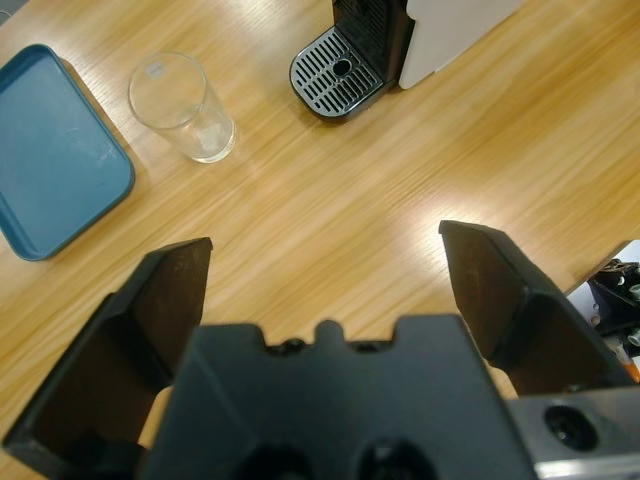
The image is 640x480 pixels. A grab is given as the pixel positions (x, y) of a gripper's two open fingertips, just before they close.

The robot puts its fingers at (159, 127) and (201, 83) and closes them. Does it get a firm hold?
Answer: No

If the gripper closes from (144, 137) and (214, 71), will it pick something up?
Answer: Yes

